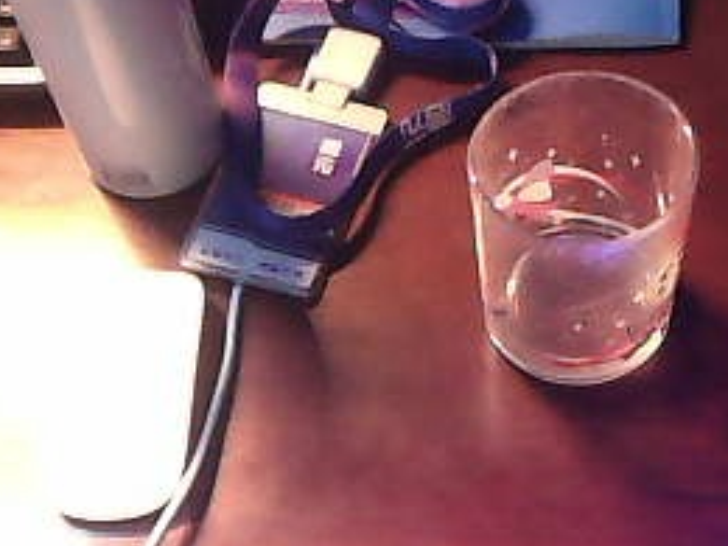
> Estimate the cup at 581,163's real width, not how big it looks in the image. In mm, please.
72 mm
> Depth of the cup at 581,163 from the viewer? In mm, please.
471 mm
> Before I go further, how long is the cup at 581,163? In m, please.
0.11 m
